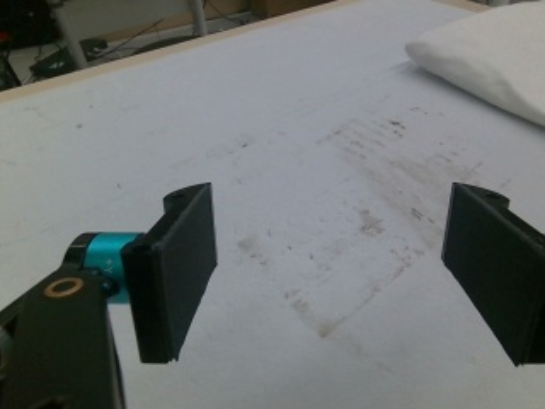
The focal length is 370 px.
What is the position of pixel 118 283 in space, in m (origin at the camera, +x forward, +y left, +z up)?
(0.080, 0.032, -0.017)

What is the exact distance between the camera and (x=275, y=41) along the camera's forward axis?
442 millimetres

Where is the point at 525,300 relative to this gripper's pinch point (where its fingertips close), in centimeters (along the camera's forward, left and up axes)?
(-3.8, -3.4, -1.8)

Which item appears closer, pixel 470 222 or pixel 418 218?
pixel 470 222

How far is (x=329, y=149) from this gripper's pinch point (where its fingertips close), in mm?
173

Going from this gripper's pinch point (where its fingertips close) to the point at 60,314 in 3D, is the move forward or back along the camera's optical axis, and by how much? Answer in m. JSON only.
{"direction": "back", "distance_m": 0.049}

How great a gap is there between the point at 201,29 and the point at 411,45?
67.26 inches

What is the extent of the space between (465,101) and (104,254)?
0.33 m

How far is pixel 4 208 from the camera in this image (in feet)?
0.84

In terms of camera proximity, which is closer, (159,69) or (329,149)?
(329,149)

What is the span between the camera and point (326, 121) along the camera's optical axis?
0.999 ft

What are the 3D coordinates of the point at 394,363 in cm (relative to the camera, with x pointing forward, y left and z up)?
(15.9, -5.4, -7.0)

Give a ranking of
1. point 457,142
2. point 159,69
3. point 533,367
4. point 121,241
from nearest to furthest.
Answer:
point 121,241
point 533,367
point 457,142
point 159,69

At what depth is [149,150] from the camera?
29.4 cm

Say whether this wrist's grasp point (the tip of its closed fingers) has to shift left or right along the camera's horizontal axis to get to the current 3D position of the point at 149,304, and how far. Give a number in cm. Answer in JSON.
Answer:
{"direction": "left", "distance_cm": 4.3}

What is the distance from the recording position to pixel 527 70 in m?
0.34

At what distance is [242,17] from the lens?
2.52 metres

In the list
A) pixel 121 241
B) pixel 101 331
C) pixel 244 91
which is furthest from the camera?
pixel 244 91

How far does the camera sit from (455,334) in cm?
16.6

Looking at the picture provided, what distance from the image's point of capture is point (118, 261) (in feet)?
0.26

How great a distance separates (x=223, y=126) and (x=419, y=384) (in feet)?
0.77

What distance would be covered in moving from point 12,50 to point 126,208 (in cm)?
258.7

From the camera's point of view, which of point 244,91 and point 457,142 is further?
point 244,91

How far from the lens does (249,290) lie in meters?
0.19

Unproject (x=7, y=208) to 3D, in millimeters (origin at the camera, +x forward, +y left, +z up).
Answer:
(255, 174, -3)

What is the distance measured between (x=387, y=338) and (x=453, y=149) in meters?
0.17

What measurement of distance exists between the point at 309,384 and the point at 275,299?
4.5 cm
